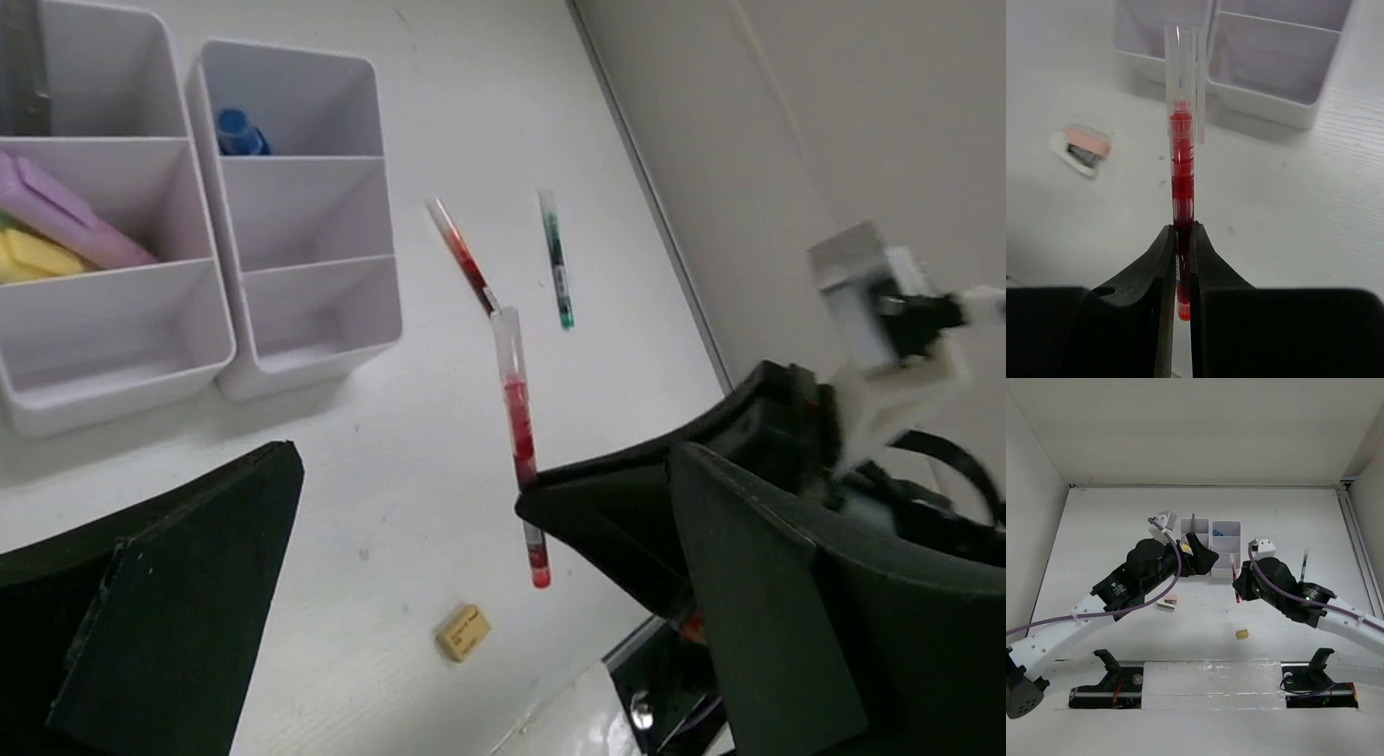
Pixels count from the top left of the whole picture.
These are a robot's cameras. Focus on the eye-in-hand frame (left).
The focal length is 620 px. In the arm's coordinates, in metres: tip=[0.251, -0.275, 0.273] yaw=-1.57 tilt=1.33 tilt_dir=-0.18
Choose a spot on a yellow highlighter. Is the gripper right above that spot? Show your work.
Yellow highlighter: pixel (22, 254)
Going straight down, the gripper lands at: (221, 556)
Offset right in the image ≈ -0.115 m
Offset up in the image ≈ 0.101 m
Image right, in the arm's axes = (cos(yaw), sin(yaw)) = (cos(-1.57), sin(-1.57)) = (0.001, -1.000)
Image up, in the arm's axes = (-sin(yaw), cos(yaw)) = (1.000, 0.001)
Move = offset right × image right + offset up × image up = -0.115 × (0.001, -1.000) + 0.101 × (1.000, 0.001) = (0.101, 0.115) m
New position = tip + move = (0.251, -0.275) + (0.101, 0.115) = (0.352, -0.160) m
Length of the move = √(0.101² + 0.115²) = 0.153 m
Lined up (within 0.02 m)? 0.153 ≥ 0.02, so no
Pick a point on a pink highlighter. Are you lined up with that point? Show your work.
Pink highlighter: pixel (72, 213)
Going straight down, the gripper lands at: (221, 556)
Offset right in the image ≈ -0.103 m
Offset up in the image ≈ 0.124 m
Image right, in the arm's axes = (cos(yaw), sin(yaw)) = (cos(-1.57), sin(-1.57)) = (0.001, -1.000)
Image up, in the arm's axes = (-sin(yaw), cos(yaw)) = (1.000, 0.001)
Move = offset right × image right + offset up × image up = -0.103 × (0.001, -1.000) + 0.124 × (1.000, 0.001) = (0.124, 0.103) m
New position = tip + move = (0.251, -0.275) + (0.124, 0.103) = (0.375, -0.172) m
Length of the move = √(0.124² + 0.103²) = 0.161 m
Lined up (within 0.02 m)? 0.161 ≥ 0.02, so no
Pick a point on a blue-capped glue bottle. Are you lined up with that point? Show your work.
Blue-capped glue bottle: pixel (238, 131)
Going straight down, the gripper lands at: (221, 556)
Offset right in the image ≈ -0.051 m (as if seen from straight overhead; perspective puts the point's pixel right of the landing spot)
Offset up in the image ≈ 0.179 m
Image right, in the arm's axes = (cos(yaw), sin(yaw)) = (cos(-1.57), sin(-1.57)) = (0.001, -1.000)
Image up, in the arm's axes = (-sin(yaw), cos(yaw)) = (1.000, 0.001)
Move = offset right × image right + offset up × image up = -0.051 × (0.001, -1.000) + 0.179 × (1.000, 0.001) = (0.179, 0.051) m
New position = tip + move = (0.251, -0.275) + (0.179, 0.051) = (0.430, -0.224) m
Length of the move = √(0.179² + 0.051²) = 0.186 m
Lined up (within 0.02 m)? 0.186 ≥ 0.02, so no
